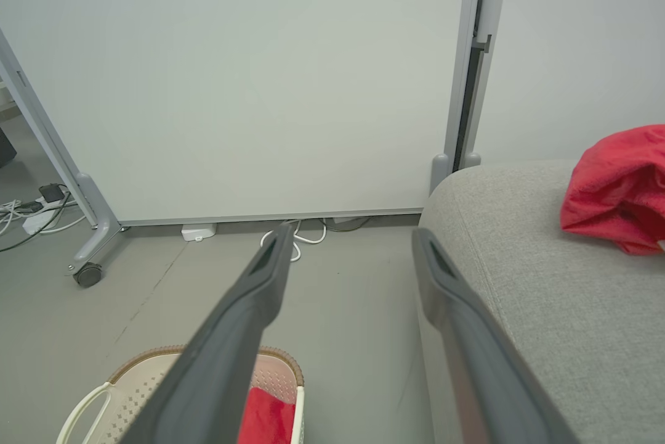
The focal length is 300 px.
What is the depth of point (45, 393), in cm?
55.0
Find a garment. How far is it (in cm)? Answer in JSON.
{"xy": [652, 185], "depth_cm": 24.1}
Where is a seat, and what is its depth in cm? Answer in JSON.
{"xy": [579, 320], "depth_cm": 23.3}
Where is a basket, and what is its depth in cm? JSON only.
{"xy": [123, 388], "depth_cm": 42.5}
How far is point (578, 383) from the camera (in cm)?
20.2
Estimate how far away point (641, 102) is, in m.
0.66
